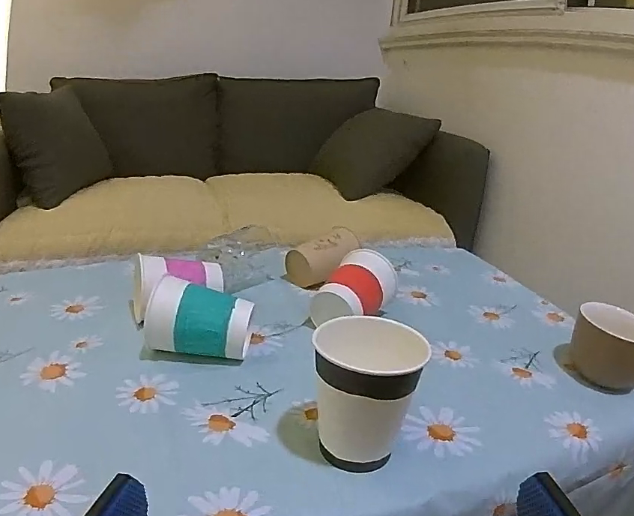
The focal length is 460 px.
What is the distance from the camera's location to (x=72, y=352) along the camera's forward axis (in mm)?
404

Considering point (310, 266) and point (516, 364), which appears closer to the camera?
point (516, 364)

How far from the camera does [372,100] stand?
4.903 ft

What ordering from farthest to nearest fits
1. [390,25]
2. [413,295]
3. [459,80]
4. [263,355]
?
[390,25], [459,80], [413,295], [263,355]

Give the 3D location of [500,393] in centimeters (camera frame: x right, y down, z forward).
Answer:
(17.2, 12.1, 39.5)

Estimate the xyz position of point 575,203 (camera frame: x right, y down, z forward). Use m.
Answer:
(0.552, -0.140, 0.890)

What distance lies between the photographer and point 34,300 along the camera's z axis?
0.50m

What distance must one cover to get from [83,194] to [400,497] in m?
1.06

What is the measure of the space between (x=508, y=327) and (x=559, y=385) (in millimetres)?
124

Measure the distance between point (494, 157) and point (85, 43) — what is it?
133.6 cm

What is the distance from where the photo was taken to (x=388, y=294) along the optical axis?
505 mm

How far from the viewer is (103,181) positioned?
3.968 feet

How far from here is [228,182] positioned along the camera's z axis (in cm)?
129.9

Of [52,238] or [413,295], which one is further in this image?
[52,238]

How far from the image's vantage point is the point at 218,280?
0.49 m

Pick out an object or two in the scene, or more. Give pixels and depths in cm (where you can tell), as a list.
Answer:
- pink-banded cup (193, 271)
- tan mug (617, 349): 38.6 cm
- dark sofa (213, 164): 143.8 cm
- teal-banded cup (198, 320): 39.0 cm
- red-banded cup (354, 296): 45.8 cm
- plain brown cup (321, 256): 58.0 cm

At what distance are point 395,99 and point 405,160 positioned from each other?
488 mm

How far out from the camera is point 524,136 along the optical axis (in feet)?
3.37
